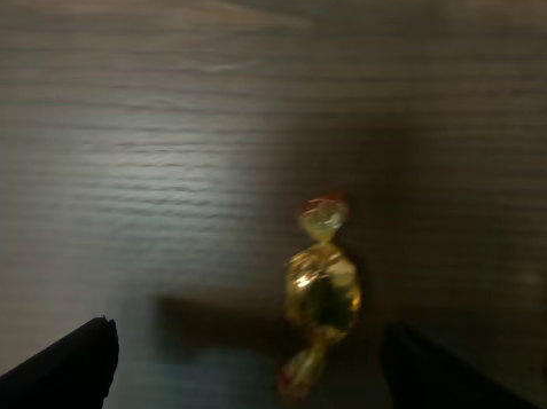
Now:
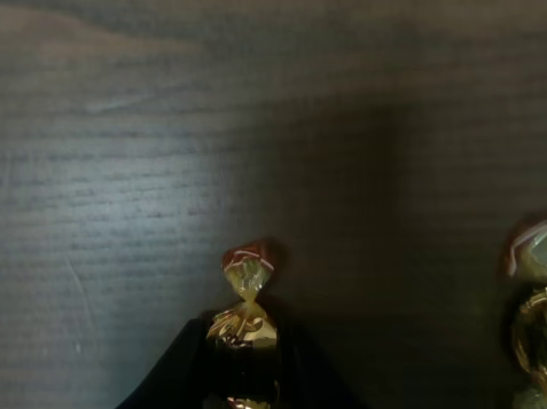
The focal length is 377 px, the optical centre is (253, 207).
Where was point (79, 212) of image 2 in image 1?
[189, 158]
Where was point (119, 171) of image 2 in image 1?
[227, 125]
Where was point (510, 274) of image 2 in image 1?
out of view
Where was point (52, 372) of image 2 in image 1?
[151, 296]
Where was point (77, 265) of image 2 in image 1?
[182, 204]
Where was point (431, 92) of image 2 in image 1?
[512, 79]
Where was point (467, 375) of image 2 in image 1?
[518, 335]
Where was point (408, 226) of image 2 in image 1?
[478, 197]
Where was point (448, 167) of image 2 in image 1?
[520, 148]
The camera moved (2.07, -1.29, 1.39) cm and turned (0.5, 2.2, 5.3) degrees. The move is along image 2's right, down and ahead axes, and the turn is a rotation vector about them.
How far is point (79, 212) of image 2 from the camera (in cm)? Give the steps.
Match in image 1: (189, 158)
Lens distortion: small
Without the rotation = (189, 158) rotated by (-0.5, -2.2, -5.3) degrees = (170, 168)
Shift in x = 170 - 79 = 91 px
Pixels from centre = 170 - 253 = -83 px
Depth = (focal length * move right - pixels from centre * move ahead) / shift = (377 * 2.07 - (-83) * 1.39) / 91 = (780.39 - (-115.37)) / 91 = 895.76 / 91 = 9.8 cm
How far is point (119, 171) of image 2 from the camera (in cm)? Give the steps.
Match in image 1: (227, 125)
Lens distortion: small
Without the rotation = (227, 125) rotated by (-0.5, -2.2, -5.3) degrees = (205, 132)
Shift in x = 205 - 119 = 86 px
Pixels from centre = 205 - 253 = -48 px
Depth = (focal length * move right - pixels from centre * move ahead) / shift = (377 * 2.07 - (-48) * 1.39) / 86 = (780.39 - (-66.72)) / 86 = 847.11 / 86 = 9.9 cm
